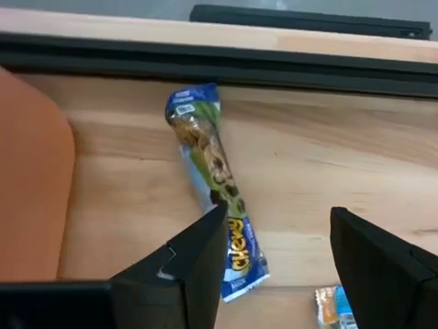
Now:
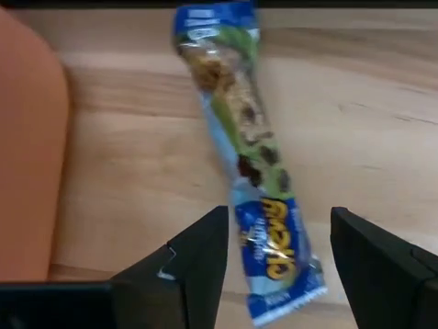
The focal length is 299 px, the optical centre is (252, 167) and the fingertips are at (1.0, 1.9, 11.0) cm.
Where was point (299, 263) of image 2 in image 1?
[251, 259]
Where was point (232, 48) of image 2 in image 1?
[206, 120]
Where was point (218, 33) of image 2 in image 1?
[195, 109]
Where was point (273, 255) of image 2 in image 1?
[235, 254]
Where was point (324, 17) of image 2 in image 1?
[261, 95]
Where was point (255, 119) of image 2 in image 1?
[222, 167]
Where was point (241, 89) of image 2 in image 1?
[213, 148]
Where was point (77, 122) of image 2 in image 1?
[80, 164]
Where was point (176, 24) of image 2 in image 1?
[168, 102]
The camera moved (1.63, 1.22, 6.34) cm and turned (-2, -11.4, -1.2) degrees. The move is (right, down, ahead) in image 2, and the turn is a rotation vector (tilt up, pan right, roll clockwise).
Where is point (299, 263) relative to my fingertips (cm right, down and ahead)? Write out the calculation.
Match in image 1: (251, 259)
Lens distortion: small
With the camera's turn undone = (251, 259) rotated by (2, 11.4, 1.2) degrees = (309, 250)
Parallax in y = 250 − 263 = -13 px
Pixels from centre = 250 − 167 = 83 px
Depth = (focal length × move down − pixels from centre × move ahead) / parallax = (299 × 1.22 − 83 × 6.34) / (-13) = (364.78 − 526.22) / (-13) = -161.44 / (-13) = 12.4 cm
Right of the camera = (x − centre x) × depth / focal length = (299 − 252) × 12.4 / 299 = 1.9 cm
Down from the camera = (y − centre y) × depth / focal length = (263 − 167) × 12.4 / 299 = 4.0 cm
Offset = (right, down, depth) − fingertips = (1.9, 4.0, 12.4) − (1.0, 1.9, 11.0) = (0.9, 2.1, 1.4) cm
Between the fingers? no
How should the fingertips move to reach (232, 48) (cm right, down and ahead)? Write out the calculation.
Match in image 1: (206, 120)
Lens distortion: small
With the camera's turn undone = (206, 120) rotated by (2, 11.4, 1.2) degrees = (267, 109)
Parallax in y = 109 − 48 = 61 px
Pixels from centre = 109 − 167 = -58 px
Depth = (focal length × move down − pixels from centre × move ahead) / parallax = (299 × 1.22 − (-58) × 6.34) / 61 = (364.78 − (-367.72)) / 61 = 732.5 / 61 = 12.0 cm
Right of the camera = (x − centre x) × depth / focal length = (232 − 252) × 12.0 / 299 = -0.8 cm
Down from the camera = (y − centre y) × depth / focal length = (48 − 167) × 12.0 / 299 = -4.8 cm
Offset = (right, down, depth) − fingertips = (-0.8, -4.8, 12.0) − (1.0, 1.9, 11.0) = (-1.8, -6.7, 1.0) cm
Between the fingers? no
